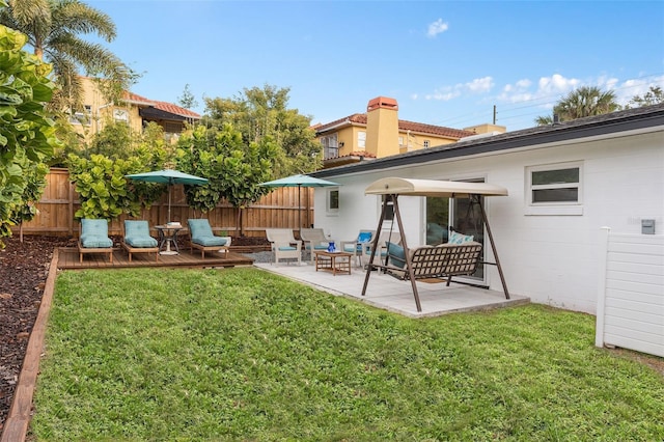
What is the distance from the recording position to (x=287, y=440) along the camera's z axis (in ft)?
9.93

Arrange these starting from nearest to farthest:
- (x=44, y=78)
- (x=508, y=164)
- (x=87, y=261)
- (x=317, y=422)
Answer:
(x=44, y=78) < (x=317, y=422) < (x=508, y=164) < (x=87, y=261)

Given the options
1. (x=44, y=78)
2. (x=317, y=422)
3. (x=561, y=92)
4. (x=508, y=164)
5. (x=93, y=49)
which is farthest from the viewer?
(x=561, y=92)

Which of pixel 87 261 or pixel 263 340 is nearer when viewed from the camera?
pixel 263 340

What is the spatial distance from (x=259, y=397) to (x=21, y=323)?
3247 millimetres

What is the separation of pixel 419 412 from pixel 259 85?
25.3 metres

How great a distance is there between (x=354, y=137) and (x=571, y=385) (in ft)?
81.1

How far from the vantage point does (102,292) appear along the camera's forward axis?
6855mm

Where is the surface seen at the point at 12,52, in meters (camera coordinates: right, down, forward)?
(-1.47, -0.78, 2.00)

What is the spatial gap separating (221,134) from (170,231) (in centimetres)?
359

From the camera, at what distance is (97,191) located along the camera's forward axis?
11.9 m

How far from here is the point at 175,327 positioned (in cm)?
531

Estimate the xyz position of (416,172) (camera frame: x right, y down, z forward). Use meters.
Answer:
(1.94, -1.11, 9.98)

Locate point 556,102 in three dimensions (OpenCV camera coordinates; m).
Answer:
(11.18, -5.91, 21.59)

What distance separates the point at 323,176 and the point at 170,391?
35.1 ft

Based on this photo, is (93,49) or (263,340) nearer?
(263,340)

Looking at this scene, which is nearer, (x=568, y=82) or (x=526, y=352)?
(x=526, y=352)

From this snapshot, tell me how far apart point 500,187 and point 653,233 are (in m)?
2.40

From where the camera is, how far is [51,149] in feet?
8.15

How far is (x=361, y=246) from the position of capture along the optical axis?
1138cm

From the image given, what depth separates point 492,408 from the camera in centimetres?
349

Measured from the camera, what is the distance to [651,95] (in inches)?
1107

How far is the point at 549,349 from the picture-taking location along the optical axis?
15.9ft
